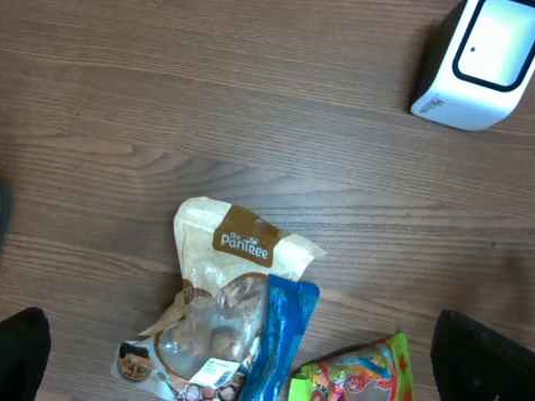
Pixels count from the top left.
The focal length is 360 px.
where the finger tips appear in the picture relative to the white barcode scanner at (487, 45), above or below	below
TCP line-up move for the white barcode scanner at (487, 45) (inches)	right: 9.8, up: 2.2
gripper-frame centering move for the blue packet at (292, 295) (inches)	right: 2.4, down: 7.2
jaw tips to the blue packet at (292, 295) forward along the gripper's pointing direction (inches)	8.9
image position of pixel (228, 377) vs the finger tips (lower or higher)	lower
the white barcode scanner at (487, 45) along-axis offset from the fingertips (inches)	12.5
